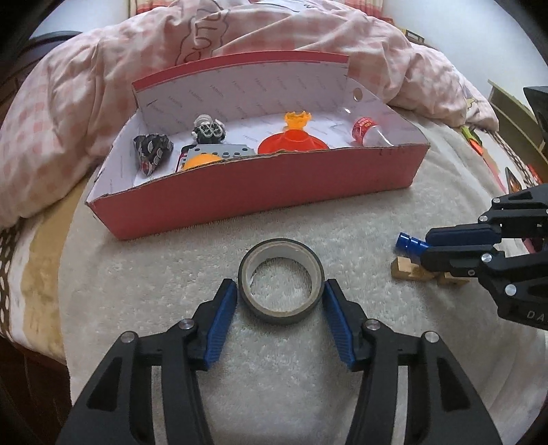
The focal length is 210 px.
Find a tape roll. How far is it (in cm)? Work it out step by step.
Location: (278, 248)
Opposite edges: (250, 249), (311, 310)
Size in pixels = √((311 − 250)² + (310 − 249)²) = 86 px
True size ≈ 4.9 cm
Depth = focal length × true size ÷ size in pixels = 210 × 4.9 ÷ 86 = 12.0 cm
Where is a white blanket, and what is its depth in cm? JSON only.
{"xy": [278, 385], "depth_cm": 8.9}
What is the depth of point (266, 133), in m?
0.219
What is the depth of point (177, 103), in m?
0.200
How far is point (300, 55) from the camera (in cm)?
18.5
